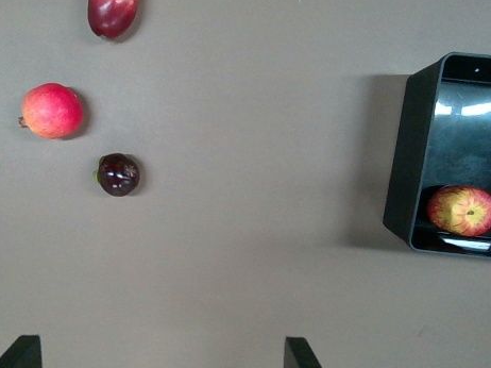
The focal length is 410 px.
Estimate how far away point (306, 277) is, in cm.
62.8
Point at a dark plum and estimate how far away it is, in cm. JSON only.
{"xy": [117, 173], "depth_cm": 56.7}
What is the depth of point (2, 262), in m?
0.647
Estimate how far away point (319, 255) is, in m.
0.623
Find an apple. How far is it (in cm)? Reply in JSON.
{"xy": [462, 211], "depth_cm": 53.9}
